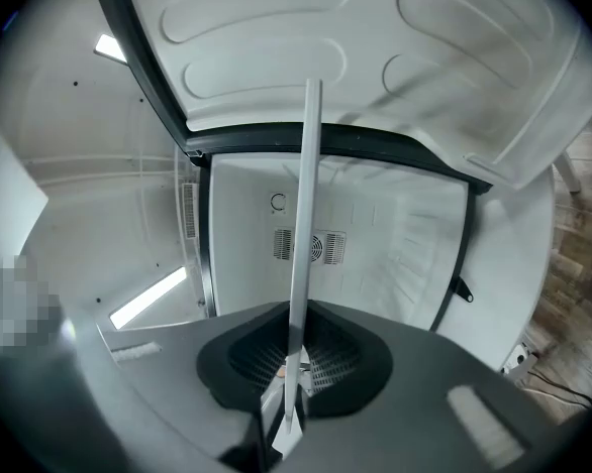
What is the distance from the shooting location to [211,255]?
241 mm

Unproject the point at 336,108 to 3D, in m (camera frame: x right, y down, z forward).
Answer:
(0.034, -0.110, 0.103)

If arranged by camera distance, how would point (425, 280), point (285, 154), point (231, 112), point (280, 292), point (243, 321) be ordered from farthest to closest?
point (280, 292) → point (425, 280) → point (285, 154) → point (231, 112) → point (243, 321)

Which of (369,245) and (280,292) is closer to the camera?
(369,245)

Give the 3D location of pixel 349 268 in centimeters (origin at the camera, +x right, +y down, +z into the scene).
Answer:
(15.6, 9.7, 43.1)

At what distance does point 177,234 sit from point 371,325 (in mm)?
3435

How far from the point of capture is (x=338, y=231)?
41.2cm

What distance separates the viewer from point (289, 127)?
12.8 centimetres

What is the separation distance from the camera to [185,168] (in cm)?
220.5

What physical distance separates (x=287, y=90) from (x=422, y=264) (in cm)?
37.0

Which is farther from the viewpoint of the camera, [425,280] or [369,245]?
[369,245]

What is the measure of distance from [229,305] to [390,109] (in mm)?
395

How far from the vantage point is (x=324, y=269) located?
0.441 meters

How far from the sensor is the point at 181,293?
8.236 feet

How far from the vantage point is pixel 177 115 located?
0.376 feet

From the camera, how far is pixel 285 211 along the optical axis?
0.422 meters

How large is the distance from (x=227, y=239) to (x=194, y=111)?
21.3cm

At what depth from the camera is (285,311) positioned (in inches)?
3.63

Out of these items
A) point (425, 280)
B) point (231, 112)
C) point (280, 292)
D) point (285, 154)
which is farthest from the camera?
point (280, 292)

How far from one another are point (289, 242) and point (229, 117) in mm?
351

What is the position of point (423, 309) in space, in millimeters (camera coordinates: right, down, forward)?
(259, 153, 240)

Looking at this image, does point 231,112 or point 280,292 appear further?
point 280,292

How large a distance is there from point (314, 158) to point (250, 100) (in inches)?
4.06
